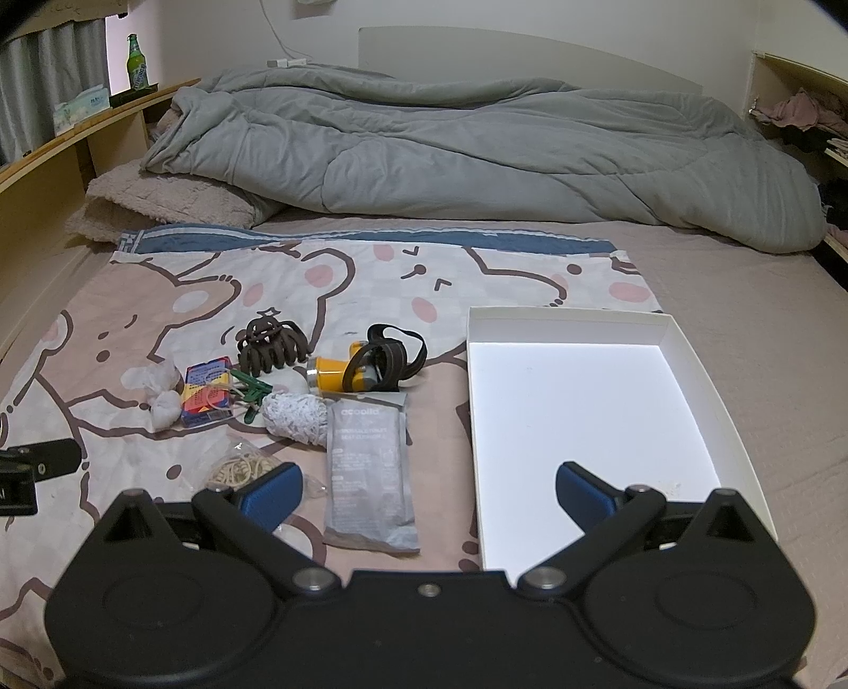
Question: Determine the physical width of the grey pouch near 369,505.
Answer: The real-world width of the grey pouch near 369,505 is close to 2.6 inches.

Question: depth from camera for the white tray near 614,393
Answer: Measured from the camera, the white tray near 614,393 is 15.9 inches away.

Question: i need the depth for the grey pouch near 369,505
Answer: The range from the camera to the grey pouch near 369,505 is 11.6 inches.

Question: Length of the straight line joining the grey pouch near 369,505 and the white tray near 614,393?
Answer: The 3D distance between the grey pouch near 369,505 and the white tray near 614,393 comes to 11.2 inches.

